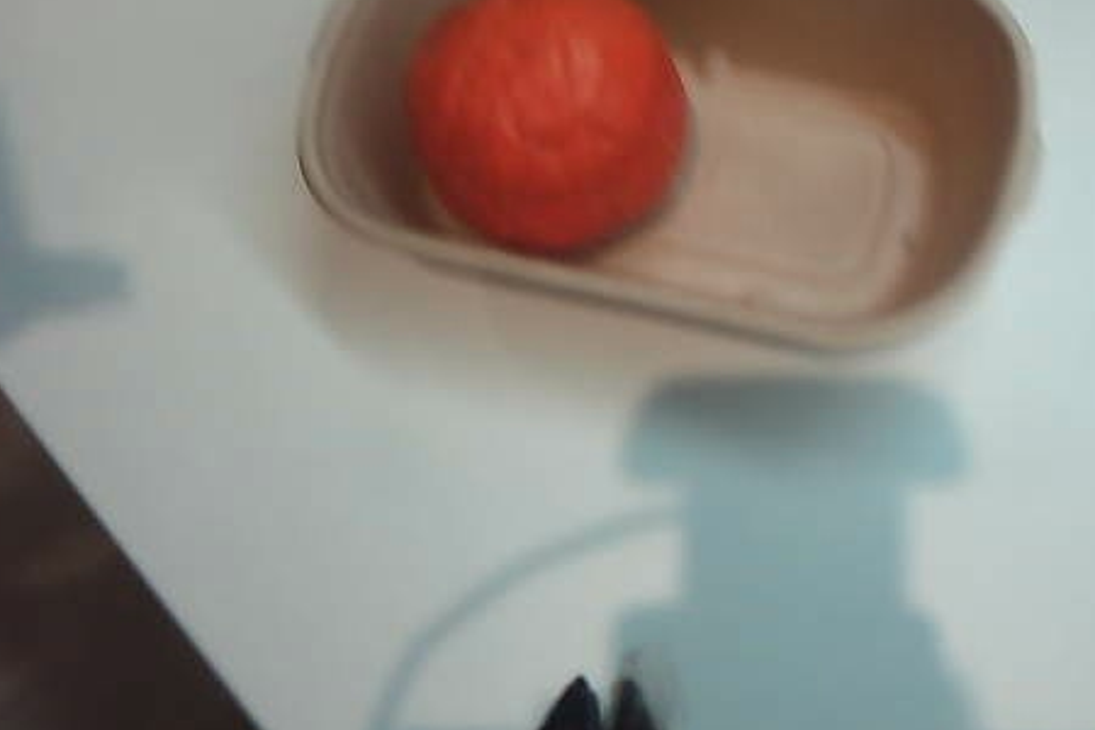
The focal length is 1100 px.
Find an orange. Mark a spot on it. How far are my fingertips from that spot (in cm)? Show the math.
Where the fingertips would meet: pixel (611, 699), depth ≈ 9.6 cm
Orange: pixel (546, 91), depth ≈ 26.7 cm
Ahead = object depth - fingertip depth = 26.7 - 9.6 = 17.1 cm
Right of the fingertips ≈ -3.2 cm
Down from the fingertips ≈ -8.0 cm
Distance = √(ahead² + right² + down²) = √(17.1² + (-3.2)² + (-8.0)²) = 19.1 cm
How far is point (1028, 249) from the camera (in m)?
0.32
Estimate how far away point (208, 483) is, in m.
0.32
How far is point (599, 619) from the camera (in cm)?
29.4
